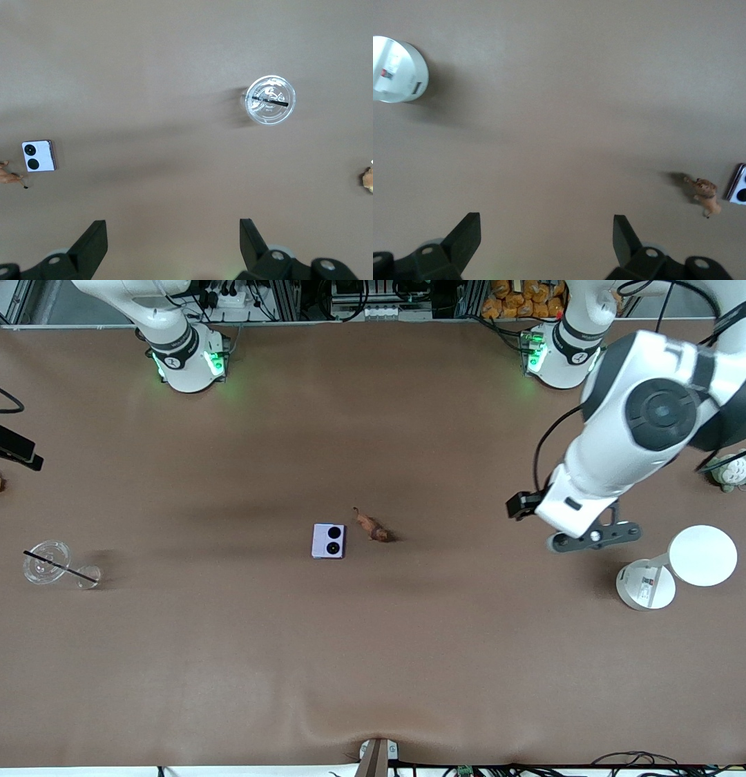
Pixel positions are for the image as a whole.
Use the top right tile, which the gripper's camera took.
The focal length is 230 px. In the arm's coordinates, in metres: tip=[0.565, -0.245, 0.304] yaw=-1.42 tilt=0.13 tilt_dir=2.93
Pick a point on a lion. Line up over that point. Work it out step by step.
Lion: at (705, 193)
Spot straight below the gripper: (563, 141)
Gap right in the picture ≈ 0.258 m
Gap up in the picture ≈ -0.082 m
Picture right, in the arm's axes = (cos(yaw), sin(yaw)) = (cos(-1.42), sin(-1.42)) = (0.150, -0.989)
Picture up, in the arm's axes = (-sin(yaw), cos(yaw)) = (0.989, 0.150)
Move = gap right * picture right + gap up * picture up = 0.258 * (0.150, -0.989) + (-0.082) * (0.989, 0.150) = (-0.042, -0.267) m
Target = tip + move = (0.565, -0.245) + (-0.042, -0.267) = (0.523, -0.512) m
Distance to move = sqrt((-0.042)^2 + (-0.267)^2) = 0.270 m
Already lined up (within 0.02 m)? 0.270 >= 0.02, so no
